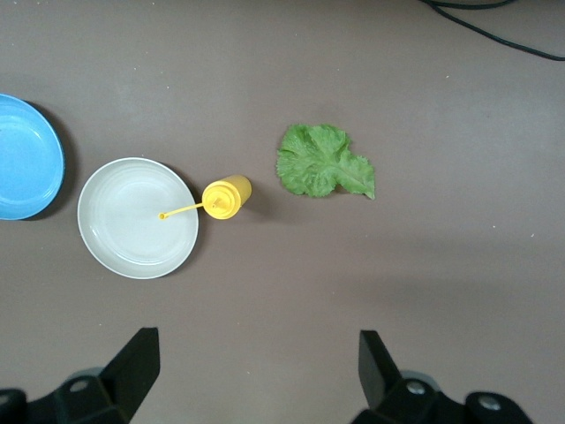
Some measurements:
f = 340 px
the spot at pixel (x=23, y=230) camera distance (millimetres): 580
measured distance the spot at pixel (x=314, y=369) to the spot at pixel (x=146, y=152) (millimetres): 471
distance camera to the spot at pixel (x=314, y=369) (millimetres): 605
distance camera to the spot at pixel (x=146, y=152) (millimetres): 552
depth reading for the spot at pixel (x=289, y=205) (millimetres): 558
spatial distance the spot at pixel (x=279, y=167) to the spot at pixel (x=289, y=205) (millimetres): 64
